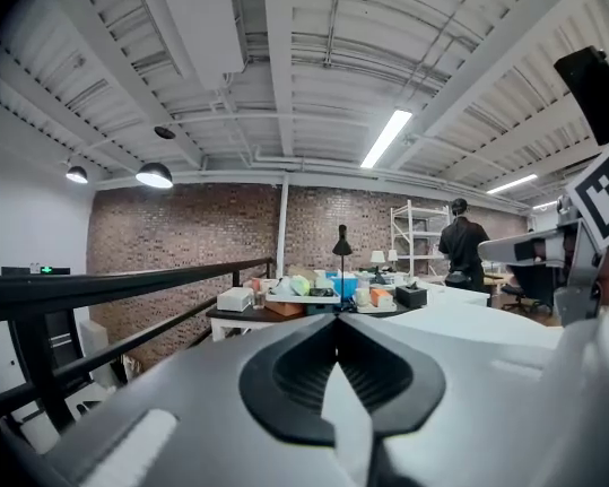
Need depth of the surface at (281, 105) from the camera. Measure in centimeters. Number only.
164.3
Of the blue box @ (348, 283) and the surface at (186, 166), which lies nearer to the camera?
blue box @ (348, 283)
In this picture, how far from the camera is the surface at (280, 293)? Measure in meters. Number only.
0.871
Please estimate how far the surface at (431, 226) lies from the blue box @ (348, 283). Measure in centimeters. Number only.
315.5
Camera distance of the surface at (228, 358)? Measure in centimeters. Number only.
6.7
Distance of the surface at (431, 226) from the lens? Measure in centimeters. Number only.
309.9
